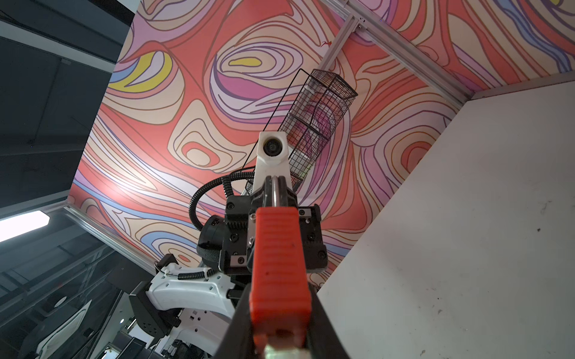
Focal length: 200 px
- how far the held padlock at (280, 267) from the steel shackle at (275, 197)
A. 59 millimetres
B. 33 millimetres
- A
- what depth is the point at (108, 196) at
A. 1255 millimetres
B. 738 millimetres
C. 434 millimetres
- B
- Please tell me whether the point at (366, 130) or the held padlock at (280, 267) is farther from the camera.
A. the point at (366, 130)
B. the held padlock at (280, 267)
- A
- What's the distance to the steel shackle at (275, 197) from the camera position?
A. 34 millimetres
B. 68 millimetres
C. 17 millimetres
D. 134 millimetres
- D
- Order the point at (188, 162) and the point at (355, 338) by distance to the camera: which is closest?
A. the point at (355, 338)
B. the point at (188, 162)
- A
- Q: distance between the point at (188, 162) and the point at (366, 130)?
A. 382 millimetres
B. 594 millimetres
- B
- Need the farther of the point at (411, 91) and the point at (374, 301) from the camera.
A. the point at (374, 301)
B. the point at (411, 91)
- B
